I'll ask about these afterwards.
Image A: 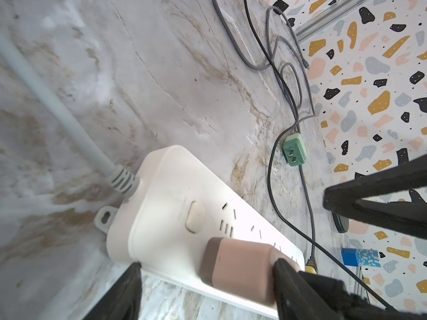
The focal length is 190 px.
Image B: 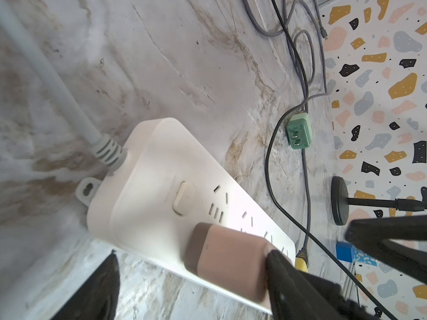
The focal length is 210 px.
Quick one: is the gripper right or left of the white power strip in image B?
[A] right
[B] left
[A]
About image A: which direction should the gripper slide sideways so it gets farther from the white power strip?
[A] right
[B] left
[A]
